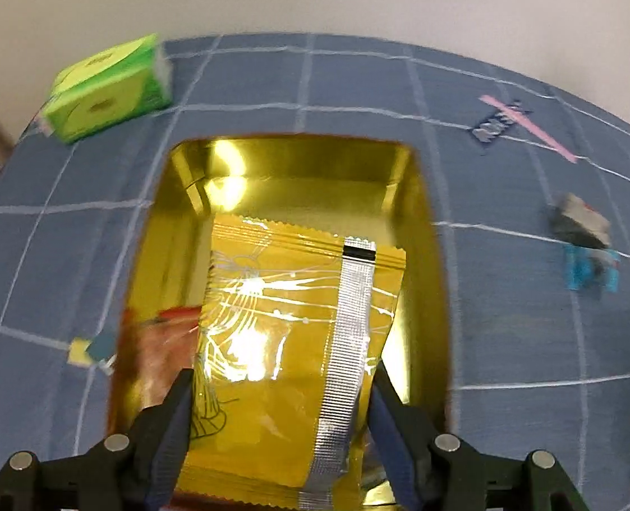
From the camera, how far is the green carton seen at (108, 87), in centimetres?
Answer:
26.7 centimetres from the camera.
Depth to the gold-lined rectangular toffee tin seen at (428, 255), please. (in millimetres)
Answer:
Looks like 201 millimetres.
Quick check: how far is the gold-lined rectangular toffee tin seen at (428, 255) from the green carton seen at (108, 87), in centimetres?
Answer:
Estimated: 32.4 centimetres.
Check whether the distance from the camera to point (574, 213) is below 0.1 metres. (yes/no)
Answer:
no
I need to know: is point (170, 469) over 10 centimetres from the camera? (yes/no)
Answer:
no
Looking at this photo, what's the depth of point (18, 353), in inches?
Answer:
Roughly 7.6 inches from the viewpoint.
